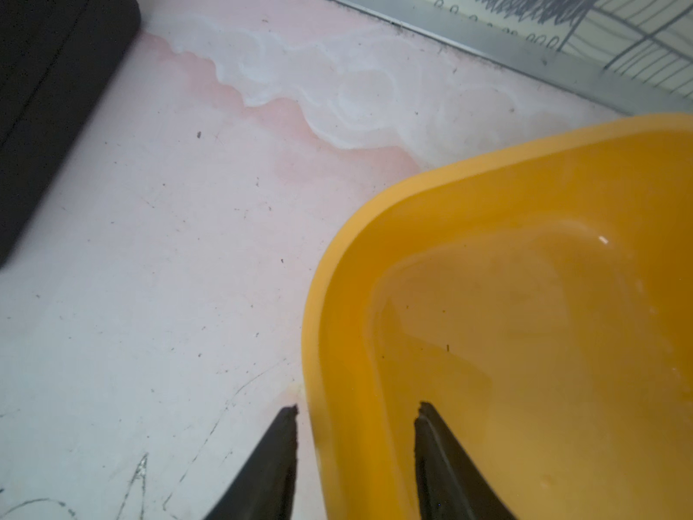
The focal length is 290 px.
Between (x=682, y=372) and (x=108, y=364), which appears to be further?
(x=108, y=364)

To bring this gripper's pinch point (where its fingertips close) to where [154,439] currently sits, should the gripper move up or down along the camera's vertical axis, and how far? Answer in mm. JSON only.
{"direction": "down", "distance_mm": 34}

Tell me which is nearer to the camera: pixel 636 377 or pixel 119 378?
pixel 636 377

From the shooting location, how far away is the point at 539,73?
16.5cm

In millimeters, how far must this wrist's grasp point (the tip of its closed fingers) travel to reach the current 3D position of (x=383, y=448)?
47

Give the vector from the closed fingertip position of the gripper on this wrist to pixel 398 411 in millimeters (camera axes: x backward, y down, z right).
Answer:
(-42, 18, 22)

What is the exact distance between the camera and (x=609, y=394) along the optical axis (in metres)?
0.132

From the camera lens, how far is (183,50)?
18.6 centimetres

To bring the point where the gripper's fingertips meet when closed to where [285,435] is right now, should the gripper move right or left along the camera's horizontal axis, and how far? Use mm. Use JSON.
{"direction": "left", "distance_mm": 20}

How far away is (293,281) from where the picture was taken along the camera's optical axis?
0.511 feet

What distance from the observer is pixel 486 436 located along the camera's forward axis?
0.135 meters

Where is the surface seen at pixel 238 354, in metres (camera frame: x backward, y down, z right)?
(-0.152, 0.045, -0.056)

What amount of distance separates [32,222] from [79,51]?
0.312 feet

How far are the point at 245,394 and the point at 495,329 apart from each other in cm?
12.7

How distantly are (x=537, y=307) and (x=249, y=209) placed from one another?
15.7 centimetres

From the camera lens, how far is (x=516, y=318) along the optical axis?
0.459 ft

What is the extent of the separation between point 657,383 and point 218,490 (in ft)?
0.689

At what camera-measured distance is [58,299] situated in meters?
0.166

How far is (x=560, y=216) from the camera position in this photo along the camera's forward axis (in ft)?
0.461

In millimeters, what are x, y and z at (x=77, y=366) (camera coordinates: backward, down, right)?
(-159, 52, -142)

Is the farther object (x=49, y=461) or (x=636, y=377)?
(x=49, y=461)

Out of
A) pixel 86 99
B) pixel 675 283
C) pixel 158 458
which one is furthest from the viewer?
pixel 86 99

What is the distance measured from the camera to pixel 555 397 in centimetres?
13.4

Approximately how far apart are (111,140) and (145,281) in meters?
0.087

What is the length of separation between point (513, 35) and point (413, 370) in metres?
0.200

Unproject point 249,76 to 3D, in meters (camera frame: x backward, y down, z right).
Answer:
(-0.179, -0.106, -0.060)

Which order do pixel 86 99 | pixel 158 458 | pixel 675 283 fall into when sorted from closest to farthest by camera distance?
pixel 675 283
pixel 158 458
pixel 86 99
